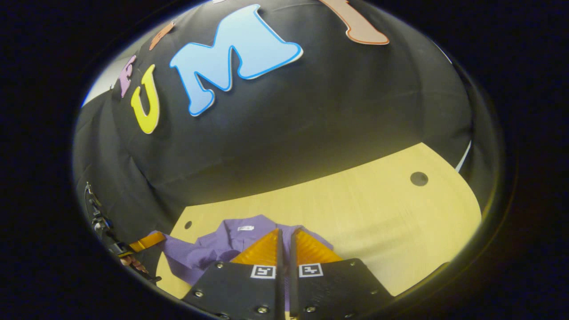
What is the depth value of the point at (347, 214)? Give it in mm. 278 millimetres
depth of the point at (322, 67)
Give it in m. 0.232 metres
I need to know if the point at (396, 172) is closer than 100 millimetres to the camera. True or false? false
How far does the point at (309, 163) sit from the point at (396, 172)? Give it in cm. 25.0 centimetres
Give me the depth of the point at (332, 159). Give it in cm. 37.4 centimetres
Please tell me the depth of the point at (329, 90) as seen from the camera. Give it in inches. 10.4 inches
